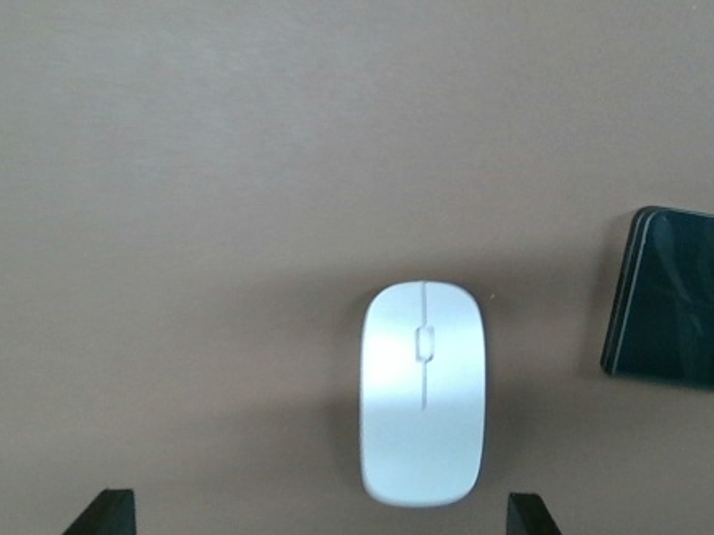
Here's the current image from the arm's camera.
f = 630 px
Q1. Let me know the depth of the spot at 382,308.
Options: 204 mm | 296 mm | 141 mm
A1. 296 mm

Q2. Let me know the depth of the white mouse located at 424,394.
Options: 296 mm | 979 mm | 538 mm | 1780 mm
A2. 296 mm

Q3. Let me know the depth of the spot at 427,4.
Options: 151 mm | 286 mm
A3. 286 mm

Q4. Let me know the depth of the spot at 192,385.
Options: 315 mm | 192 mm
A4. 315 mm

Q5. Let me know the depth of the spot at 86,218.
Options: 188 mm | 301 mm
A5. 301 mm

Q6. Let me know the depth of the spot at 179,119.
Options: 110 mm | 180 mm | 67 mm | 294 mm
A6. 294 mm

